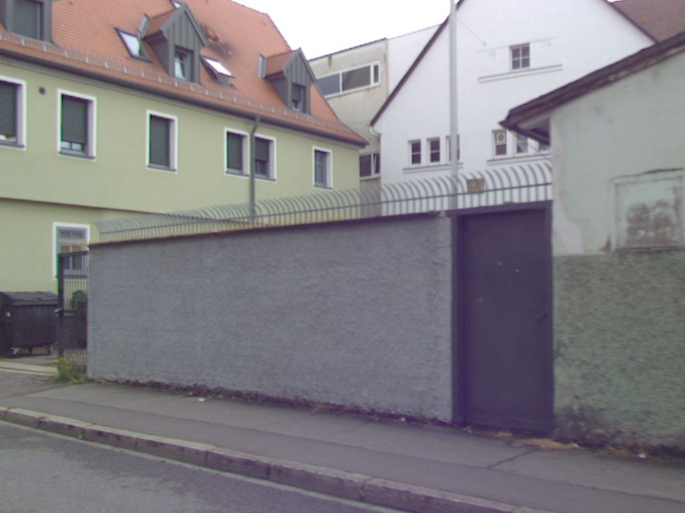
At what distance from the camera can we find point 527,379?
677cm

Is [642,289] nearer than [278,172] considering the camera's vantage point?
Yes

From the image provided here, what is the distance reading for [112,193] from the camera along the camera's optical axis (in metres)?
20.1

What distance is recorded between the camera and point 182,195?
21670mm

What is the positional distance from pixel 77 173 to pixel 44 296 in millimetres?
3297

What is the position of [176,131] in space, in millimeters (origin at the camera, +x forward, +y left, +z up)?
(21643, 4661, 3460)

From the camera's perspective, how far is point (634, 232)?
5.97 metres

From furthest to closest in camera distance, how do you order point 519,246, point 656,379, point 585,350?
1. point 519,246
2. point 585,350
3. point 656,379

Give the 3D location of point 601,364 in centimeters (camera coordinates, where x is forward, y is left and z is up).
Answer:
(610, -222, -89)

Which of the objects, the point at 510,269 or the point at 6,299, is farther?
the point at 6,299

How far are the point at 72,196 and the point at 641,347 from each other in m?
16.3

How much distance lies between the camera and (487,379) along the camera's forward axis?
7025mm

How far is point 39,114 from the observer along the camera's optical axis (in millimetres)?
18654

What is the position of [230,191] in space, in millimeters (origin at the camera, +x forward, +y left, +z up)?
(23003, 3356, 1922)

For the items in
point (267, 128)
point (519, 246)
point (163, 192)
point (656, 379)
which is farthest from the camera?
point (267, 128)

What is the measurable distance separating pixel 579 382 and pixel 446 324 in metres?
1.52

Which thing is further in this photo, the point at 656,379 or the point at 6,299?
the point at 6,299

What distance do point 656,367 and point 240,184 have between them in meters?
18.7

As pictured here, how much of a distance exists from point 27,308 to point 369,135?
1765 cm

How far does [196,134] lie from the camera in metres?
22.2

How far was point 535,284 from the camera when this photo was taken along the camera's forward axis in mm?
6753

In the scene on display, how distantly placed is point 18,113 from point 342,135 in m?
11.6

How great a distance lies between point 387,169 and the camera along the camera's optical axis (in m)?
30.0
